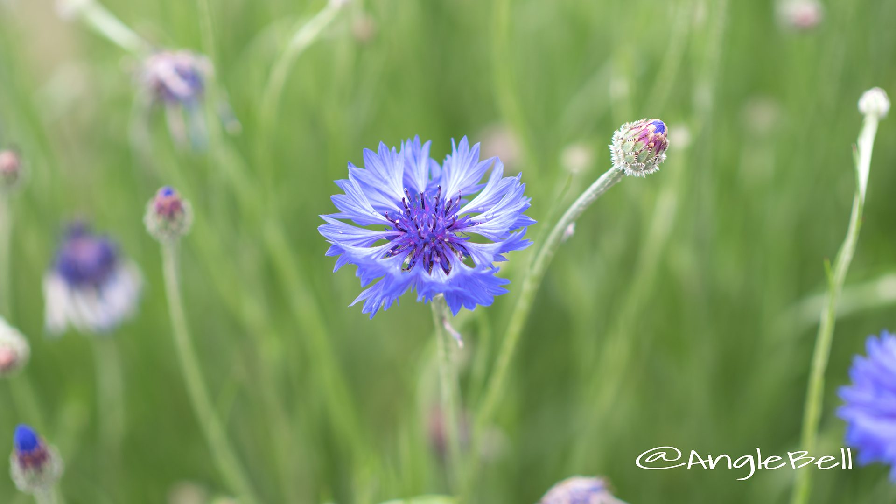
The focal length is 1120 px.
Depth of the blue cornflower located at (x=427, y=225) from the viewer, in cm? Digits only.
21.7
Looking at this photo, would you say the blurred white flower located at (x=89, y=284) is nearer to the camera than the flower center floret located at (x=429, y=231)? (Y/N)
N
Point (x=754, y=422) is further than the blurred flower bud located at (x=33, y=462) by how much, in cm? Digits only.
9.9
